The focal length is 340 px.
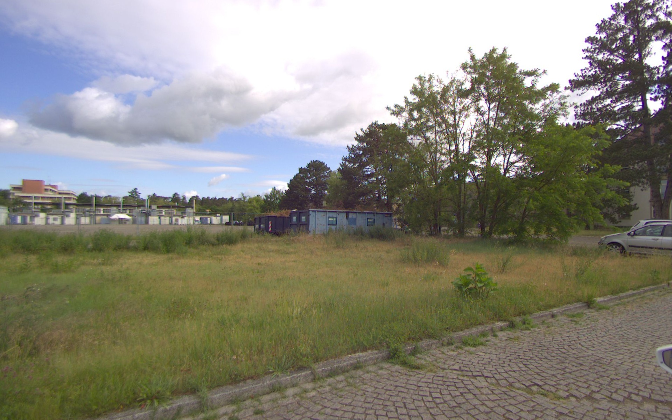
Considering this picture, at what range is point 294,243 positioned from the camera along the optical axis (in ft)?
51.9

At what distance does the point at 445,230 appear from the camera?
1841 cm

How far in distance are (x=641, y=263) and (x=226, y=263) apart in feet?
40.7

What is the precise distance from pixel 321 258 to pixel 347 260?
0.94 meters

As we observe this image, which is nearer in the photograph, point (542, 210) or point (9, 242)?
point (9, 242)

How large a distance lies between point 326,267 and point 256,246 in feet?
19.9

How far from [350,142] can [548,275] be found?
178ft

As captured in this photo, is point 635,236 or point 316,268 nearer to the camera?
point 316,268

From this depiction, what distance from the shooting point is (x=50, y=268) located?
904cm

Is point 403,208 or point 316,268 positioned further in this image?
point 403,208

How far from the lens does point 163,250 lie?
43.5 feet

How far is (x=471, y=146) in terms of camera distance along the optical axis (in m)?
16.5

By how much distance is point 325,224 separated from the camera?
67.4 feet

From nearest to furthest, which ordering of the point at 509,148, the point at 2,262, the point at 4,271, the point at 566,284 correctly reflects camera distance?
1. the point at 566,284
2. the point at 4,271
3. the point at 2,262
4. the point at 509,148

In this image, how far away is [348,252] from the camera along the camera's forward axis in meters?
13.8

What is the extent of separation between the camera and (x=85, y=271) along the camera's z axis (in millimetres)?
8127

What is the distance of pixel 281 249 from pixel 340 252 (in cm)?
261

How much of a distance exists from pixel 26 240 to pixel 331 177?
6432 centimetres

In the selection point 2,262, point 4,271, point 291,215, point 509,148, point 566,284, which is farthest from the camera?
point 291,215

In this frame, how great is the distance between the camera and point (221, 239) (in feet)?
51.2

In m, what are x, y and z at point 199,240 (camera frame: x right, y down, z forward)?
(-6.18, 1.21, 15.33)

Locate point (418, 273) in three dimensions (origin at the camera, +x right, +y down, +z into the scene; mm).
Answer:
(1993, 1470, 8592)

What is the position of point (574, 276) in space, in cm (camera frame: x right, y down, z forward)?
(546, 142, 799)
